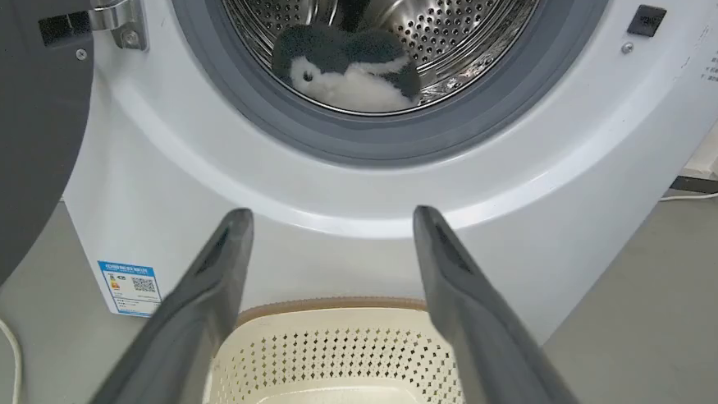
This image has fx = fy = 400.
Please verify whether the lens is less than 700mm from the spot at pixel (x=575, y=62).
Yes.
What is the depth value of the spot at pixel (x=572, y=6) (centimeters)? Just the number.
31
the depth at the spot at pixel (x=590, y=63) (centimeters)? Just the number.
34
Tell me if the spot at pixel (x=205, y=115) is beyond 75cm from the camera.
No.
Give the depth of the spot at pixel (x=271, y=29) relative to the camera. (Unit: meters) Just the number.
0.49
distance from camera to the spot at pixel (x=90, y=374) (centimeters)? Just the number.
51
